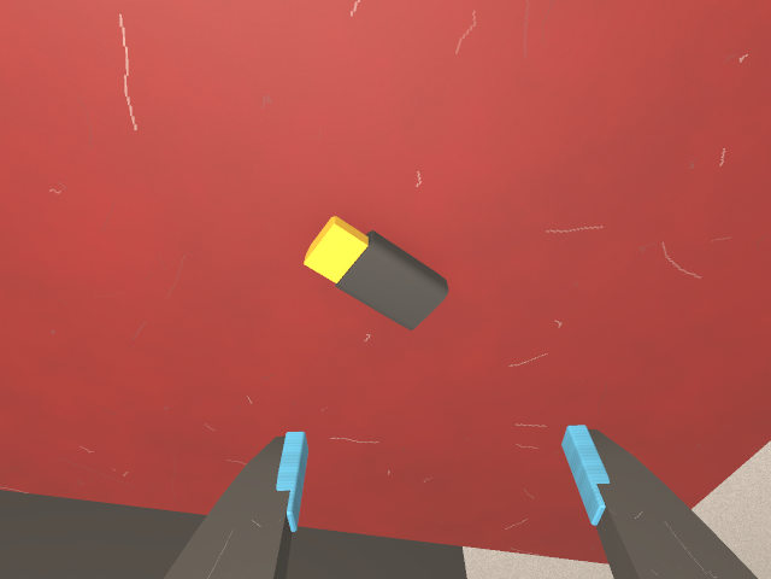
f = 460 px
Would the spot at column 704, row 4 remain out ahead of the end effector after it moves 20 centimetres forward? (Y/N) N
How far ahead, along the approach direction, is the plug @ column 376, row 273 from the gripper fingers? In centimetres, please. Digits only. 6
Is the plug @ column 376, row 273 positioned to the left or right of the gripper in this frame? left
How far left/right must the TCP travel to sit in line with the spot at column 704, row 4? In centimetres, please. right by 8
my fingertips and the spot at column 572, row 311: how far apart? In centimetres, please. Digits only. 10
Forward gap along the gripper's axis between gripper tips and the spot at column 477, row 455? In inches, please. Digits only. 3
